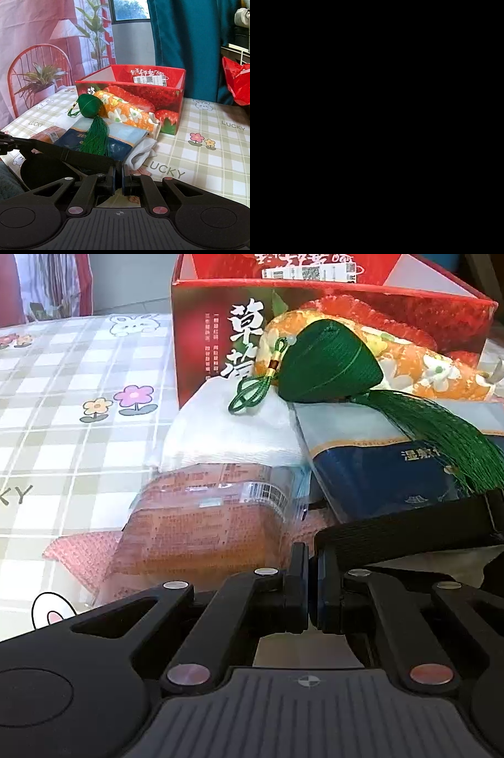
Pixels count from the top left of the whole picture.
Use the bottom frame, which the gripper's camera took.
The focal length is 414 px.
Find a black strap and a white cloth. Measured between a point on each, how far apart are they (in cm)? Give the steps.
Black strap: pixel (428, 525), depth ≈ 17.0 cm
White cloth: pixel (230, 431), depth ≈ 26.2 cm
Gap in the image plane ≈ 11.1 cm
Depth gap = 26.2 - 17.0 = 9.2 cm
Distance = sqrt(gap in the image plane^2 + depth gap^2) = sqrt(11.1^2 + 9.2^2) = 14.4 cm
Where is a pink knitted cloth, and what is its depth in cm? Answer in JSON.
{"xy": [79, 552], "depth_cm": 22.1}
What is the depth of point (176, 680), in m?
0.057
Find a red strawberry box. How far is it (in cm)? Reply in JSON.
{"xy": [334, 303], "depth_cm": 32.8}
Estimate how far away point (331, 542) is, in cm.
15.6
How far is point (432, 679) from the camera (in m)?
0.057
